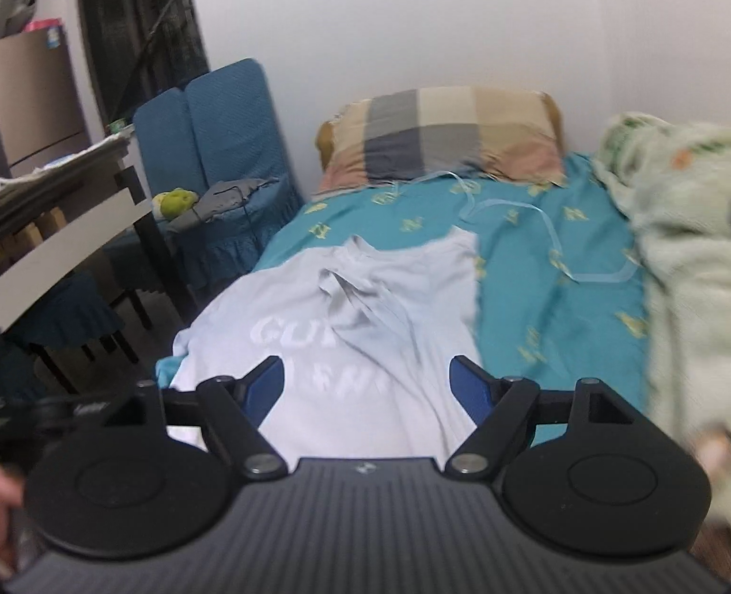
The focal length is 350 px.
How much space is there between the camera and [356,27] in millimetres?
989

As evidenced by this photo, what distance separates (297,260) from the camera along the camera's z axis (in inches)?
24.32

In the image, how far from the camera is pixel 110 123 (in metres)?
1.42

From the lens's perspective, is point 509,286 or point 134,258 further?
point 134,258

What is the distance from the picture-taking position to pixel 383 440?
0.936 feet

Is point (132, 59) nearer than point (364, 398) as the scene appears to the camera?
No

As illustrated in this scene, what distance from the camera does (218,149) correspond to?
126.7cm

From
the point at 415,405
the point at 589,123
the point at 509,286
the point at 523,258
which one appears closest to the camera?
the point at 415,405

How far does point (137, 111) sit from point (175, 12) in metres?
0.52

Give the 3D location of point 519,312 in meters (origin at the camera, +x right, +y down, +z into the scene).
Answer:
(0.200, 0.021, 0.428)

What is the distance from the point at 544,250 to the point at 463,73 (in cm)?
84.5

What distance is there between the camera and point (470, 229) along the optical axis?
634 mm

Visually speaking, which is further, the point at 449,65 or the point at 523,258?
the point at 449,65

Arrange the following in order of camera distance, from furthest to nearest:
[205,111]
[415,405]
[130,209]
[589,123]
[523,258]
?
[205,111]
[589,123]
[130,209]
[523,258]
[415,405]

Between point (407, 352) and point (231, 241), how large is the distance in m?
0.89

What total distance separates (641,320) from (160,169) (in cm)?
168.0

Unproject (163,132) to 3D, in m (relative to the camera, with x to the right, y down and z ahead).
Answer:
(-0.874, -0.696, 1.215)

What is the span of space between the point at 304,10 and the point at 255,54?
0.877 ft

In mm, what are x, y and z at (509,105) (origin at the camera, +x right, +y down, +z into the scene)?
(436, -572, 888)

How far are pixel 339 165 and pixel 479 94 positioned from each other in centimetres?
50.0

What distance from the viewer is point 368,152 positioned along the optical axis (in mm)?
974

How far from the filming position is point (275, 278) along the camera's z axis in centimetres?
59.5

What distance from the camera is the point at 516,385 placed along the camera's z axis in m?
0.10
